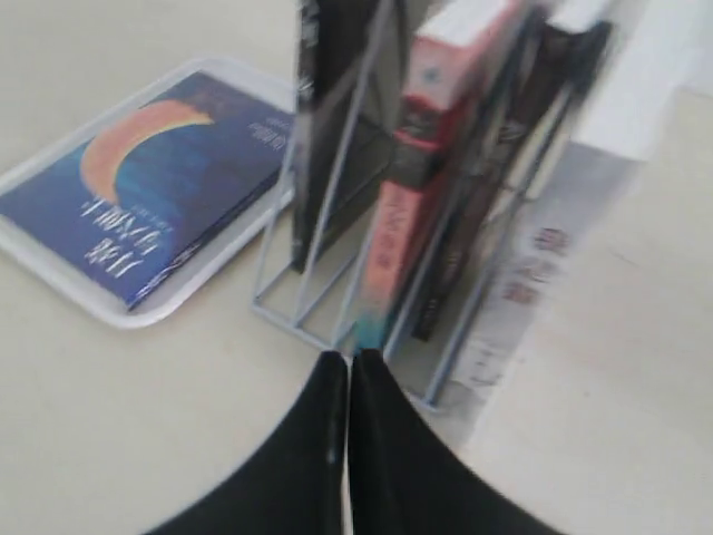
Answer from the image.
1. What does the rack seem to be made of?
Metal wire
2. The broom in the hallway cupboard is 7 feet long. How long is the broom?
The broom is 7 feet long.
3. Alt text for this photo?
A dark gripper reaches toward a wire rack of books beside a blue book on a white tray.
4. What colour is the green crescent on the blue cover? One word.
Orange
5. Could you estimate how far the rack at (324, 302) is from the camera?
About 14.4 inches.
